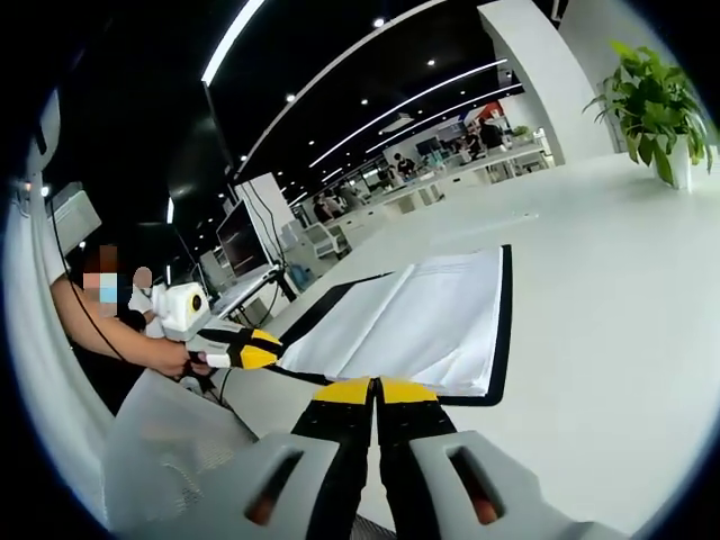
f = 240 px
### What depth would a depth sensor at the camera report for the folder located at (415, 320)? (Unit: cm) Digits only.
31.1

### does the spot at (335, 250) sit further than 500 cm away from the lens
No.

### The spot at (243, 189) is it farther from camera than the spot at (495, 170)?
Yes.

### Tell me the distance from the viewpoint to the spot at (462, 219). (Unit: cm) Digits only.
66.4

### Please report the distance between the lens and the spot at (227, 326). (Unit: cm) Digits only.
30.1

